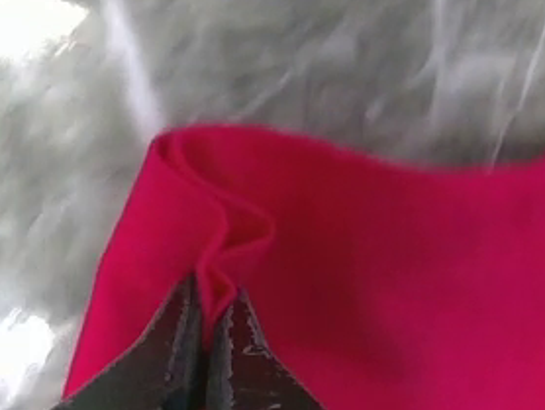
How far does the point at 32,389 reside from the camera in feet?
0.52

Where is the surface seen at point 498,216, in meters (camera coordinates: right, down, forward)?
(0.047, 0.002, 0.160)

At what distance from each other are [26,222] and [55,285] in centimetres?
1.4

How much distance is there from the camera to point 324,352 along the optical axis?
0.17m

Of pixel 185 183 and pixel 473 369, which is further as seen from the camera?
pixel 473 369

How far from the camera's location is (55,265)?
0.501ft

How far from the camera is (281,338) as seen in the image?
16.2 cm

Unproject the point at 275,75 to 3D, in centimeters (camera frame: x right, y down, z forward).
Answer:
(0.0, -2.5, 14.9)

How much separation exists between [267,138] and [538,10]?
6.0 centimetres

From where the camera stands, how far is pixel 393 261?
0.16 metres

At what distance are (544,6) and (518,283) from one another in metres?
0.06

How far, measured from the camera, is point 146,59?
14.5 centimetres

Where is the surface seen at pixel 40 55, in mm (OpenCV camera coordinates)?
(-43, -28, 141)

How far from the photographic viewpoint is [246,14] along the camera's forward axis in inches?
5.72

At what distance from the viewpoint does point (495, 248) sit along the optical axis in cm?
16.2

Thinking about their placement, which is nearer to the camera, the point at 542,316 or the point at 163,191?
the point at 163,191

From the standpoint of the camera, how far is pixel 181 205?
5.81 inches

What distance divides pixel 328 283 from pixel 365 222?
0.049ft

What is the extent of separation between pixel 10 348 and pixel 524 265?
0.357ft

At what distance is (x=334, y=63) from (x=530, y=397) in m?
0.09
